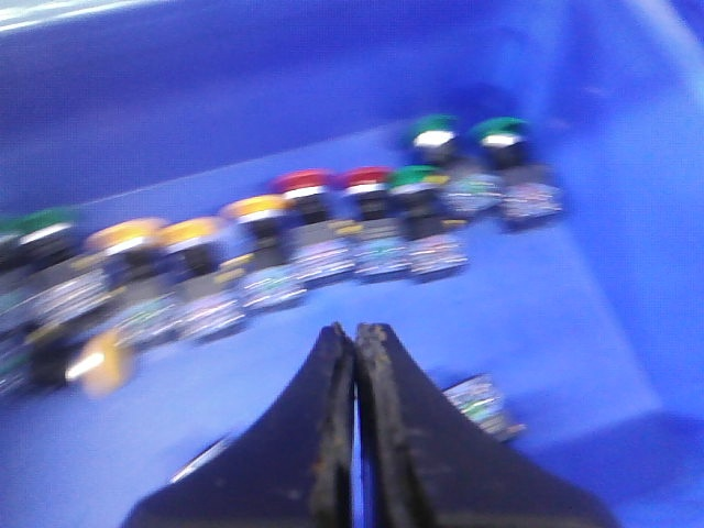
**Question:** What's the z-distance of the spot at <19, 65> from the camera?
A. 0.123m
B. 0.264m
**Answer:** B

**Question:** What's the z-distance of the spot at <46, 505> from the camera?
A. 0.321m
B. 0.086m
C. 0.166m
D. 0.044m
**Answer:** A

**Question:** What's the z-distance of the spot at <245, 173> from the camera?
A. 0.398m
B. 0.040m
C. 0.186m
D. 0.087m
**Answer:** A

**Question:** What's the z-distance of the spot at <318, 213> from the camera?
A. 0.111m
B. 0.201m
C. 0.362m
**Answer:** C

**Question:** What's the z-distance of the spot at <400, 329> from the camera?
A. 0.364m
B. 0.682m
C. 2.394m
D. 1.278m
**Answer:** A

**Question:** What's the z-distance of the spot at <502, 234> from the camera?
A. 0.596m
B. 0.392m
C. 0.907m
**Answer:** B

